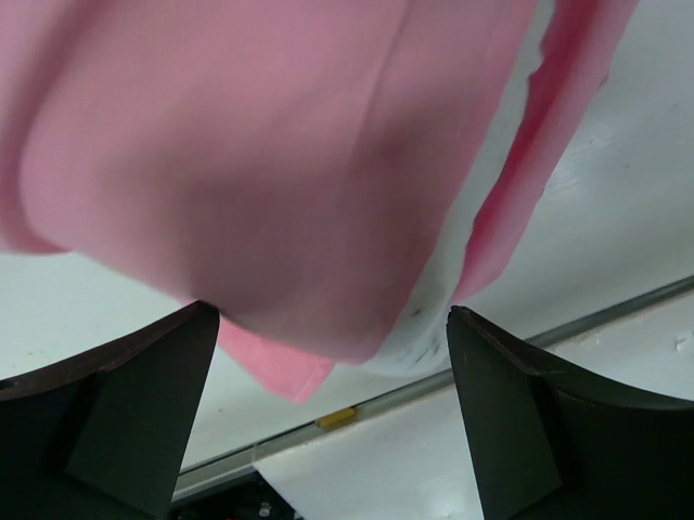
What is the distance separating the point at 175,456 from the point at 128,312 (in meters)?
0.252

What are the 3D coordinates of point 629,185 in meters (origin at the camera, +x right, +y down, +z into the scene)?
(0.181, -0.050, 0.270)

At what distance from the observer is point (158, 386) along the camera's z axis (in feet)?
0.343

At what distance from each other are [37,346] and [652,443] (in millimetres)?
428

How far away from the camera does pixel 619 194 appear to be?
0.273 metres

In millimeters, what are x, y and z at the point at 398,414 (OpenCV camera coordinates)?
(44, 129, 363)

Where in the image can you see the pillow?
(439, 309)

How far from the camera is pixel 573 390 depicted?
0.243ft

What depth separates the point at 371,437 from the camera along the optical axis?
378 millimetres

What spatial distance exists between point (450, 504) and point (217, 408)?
24.2 cm

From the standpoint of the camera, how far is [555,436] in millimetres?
72

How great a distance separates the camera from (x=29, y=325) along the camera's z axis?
345 millimetres

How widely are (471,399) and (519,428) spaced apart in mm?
36

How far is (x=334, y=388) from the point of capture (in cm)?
35.8

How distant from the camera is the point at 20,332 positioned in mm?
349

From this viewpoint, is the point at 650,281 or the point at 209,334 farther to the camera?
the point at 650,281

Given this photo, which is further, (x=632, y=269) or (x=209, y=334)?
(x=632, y=269)
